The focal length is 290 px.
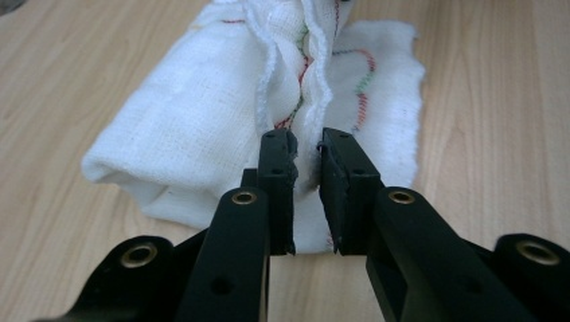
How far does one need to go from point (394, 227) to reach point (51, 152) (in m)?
0.22

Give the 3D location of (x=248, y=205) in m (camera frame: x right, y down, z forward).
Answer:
(-0.009, 0.011, 0.071)

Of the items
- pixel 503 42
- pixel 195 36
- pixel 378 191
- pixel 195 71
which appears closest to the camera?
pixel 378 191

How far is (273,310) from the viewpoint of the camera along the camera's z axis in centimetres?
12.9

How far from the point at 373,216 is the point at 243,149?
53mm

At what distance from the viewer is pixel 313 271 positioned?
0.13 m

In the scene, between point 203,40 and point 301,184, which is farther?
point 203,40

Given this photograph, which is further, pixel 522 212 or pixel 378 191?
pixel 522 212

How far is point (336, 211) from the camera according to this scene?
8.5 centimetres

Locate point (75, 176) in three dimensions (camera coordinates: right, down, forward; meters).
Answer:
(-0.129, 0.009, 0.179)

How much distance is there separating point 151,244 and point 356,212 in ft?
0.17

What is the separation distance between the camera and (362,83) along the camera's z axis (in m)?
0.17

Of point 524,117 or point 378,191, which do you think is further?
point 524,117

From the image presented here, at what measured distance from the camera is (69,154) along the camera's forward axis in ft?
0.61

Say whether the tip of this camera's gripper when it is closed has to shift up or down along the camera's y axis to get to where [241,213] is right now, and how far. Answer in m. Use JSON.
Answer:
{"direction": "down", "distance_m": 0.017}

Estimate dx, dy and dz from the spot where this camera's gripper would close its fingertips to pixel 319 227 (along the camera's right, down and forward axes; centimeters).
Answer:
(0.9, 3.2, 1.4)

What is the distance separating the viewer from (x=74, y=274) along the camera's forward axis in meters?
0.15

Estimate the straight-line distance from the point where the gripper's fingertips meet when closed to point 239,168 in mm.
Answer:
23

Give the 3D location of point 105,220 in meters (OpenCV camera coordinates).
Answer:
(-0.100, 0.033, 0.162)

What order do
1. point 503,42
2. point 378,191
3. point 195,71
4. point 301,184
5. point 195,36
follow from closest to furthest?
1. point 378,191
2. point 301,184
3. point 195,71
4. point 195,36
5. point 503,42

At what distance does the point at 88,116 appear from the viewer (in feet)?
0.65

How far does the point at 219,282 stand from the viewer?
0.172 feet

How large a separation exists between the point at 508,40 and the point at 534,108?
0.05m

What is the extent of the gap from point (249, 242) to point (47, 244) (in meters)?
0.16

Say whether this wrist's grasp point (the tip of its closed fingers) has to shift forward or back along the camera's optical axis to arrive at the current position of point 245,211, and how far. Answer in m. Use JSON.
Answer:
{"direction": "back", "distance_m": 0.039}

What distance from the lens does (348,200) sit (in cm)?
7.8

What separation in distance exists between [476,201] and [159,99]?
0.15 metres
